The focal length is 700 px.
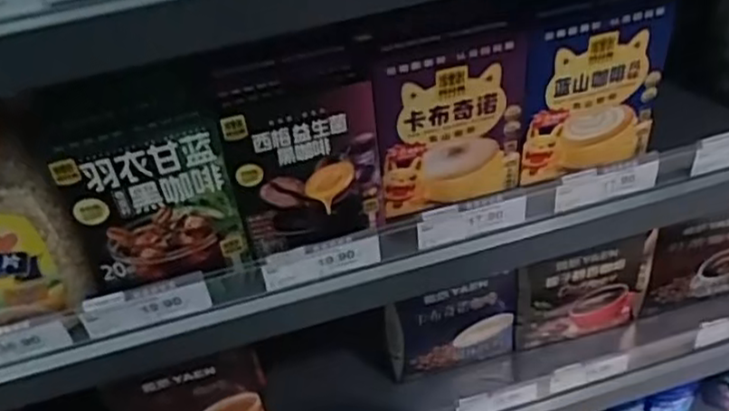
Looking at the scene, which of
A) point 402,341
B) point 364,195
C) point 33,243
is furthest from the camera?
point 402,341

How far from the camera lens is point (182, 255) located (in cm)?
59.0

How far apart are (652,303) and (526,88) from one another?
445 mm

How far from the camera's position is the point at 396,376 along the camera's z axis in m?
0.87

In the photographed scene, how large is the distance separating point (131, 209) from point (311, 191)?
145 mm

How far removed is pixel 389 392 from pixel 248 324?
33.1 centimetres

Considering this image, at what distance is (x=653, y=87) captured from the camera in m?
0.64

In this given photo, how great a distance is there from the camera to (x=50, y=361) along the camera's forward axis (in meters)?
0.57

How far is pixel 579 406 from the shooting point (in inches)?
33.64

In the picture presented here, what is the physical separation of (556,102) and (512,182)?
88 millimetres

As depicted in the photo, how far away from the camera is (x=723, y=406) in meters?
1.13

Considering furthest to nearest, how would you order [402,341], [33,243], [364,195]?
[402,341] > [364,195] > [33,243]

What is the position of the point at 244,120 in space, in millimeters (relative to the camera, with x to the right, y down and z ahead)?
(-90, -64, 531)

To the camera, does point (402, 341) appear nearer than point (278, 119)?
No

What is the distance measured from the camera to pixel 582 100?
2.065 feet

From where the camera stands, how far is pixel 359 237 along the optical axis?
0.59 m

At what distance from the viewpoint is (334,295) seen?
0.61 m

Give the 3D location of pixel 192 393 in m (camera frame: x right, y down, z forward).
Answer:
(-0.188, 0.204, 0.766)

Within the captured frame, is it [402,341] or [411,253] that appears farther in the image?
[402,341]

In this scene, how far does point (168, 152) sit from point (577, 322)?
0.58 m

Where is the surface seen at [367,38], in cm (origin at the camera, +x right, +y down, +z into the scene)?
(0.3, -13.9, 58.8)

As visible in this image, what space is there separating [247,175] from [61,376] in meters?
0.23
